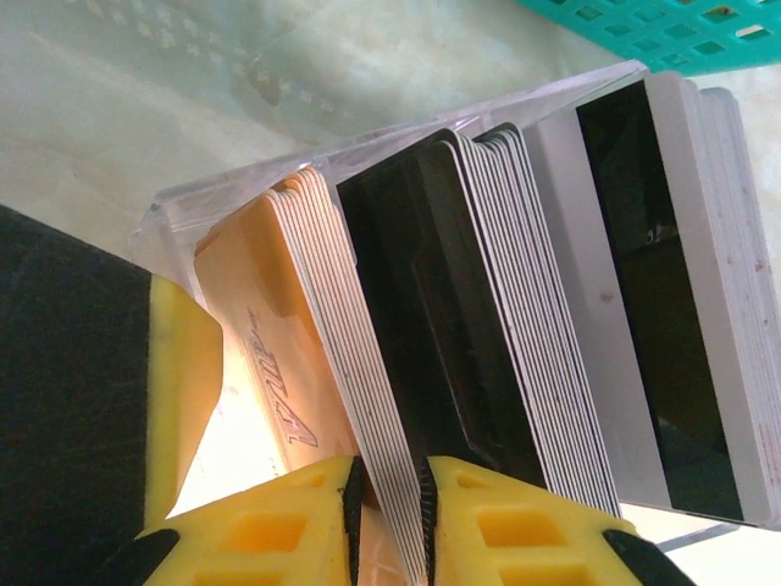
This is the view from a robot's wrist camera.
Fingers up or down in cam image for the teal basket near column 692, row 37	Up.
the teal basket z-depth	0.132 metres.
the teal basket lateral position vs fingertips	Right: 0.084 metres.
